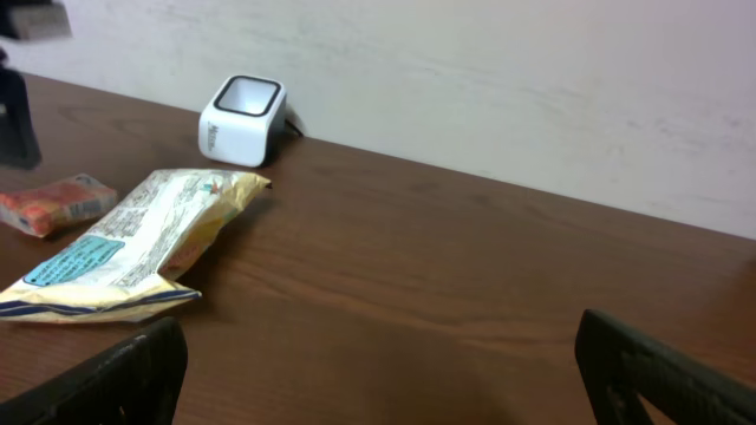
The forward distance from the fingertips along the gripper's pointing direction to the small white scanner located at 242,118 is 0.413 metres.
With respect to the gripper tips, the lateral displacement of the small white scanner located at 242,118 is 0.169 metres to the left.
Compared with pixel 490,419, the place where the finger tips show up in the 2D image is higher.
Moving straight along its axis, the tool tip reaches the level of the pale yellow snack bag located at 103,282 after 0.132 metres.
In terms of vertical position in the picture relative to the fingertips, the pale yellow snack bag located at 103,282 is further up.
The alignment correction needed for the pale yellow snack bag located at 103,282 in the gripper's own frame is 0.177 metres to the left and 0.074 metres down.
